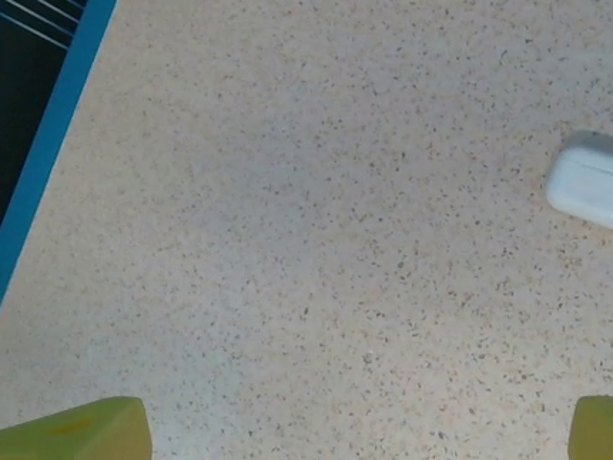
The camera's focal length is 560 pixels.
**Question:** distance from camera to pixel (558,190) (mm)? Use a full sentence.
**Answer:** Pixel (558,190) lies at roughly 335 mm from the camera.

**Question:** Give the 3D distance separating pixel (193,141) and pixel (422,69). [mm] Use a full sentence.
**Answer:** The distance separating pixel (193,141) and pixel (422,69) is roughly 237 mm.

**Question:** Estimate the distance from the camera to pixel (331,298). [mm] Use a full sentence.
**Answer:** Pixel (331,298) has a depth from the camera of 429 mm.

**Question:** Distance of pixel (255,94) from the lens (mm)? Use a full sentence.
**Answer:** The photo places pixel (255,94) at a depth of 517 mm.

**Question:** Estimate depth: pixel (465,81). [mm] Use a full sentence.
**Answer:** From the viewpoint of this photo, pixel (465,81) is 405 mm away.

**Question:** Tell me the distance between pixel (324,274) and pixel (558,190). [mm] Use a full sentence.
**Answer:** The direct distance between pixel (324,274) and pixel (558,190) works out to 185 mm.

